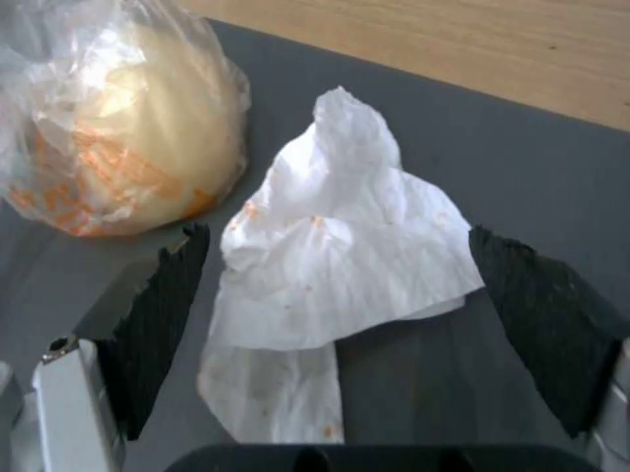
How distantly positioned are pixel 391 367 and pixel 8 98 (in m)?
0.17

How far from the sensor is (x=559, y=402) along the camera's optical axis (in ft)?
0.26

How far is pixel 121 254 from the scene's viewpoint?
14.2 centimetres

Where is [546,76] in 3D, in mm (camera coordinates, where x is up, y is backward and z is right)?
(76, -198, 143)

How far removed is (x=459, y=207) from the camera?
0.15 meters

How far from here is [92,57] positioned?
12.0cm

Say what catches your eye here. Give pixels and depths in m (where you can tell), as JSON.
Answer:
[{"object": "crumpled white tissue", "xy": [342, 262]}, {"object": "bagged bun", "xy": [125, 132], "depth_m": 0.120}]

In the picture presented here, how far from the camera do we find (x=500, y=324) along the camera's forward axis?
126mm

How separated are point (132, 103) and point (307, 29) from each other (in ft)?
0.48

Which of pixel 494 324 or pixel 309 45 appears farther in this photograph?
pixel 309 45

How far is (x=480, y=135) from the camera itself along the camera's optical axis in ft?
0.57

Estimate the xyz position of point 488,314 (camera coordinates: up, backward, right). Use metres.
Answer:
(-0.023, -0.128, 0.069)

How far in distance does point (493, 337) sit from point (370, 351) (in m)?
0.05

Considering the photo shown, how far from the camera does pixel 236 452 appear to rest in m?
0.05

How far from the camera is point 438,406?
11.4 centimetres

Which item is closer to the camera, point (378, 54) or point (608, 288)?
point (608, 288)

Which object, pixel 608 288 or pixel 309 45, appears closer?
pixel 608 288
